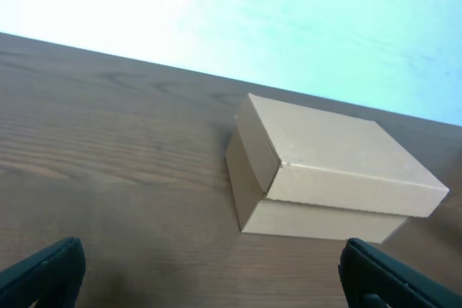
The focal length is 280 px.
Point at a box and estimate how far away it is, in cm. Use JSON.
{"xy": [331, 184], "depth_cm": 26.0}
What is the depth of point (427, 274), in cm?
33.0
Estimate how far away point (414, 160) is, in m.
0.318
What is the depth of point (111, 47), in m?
0.559
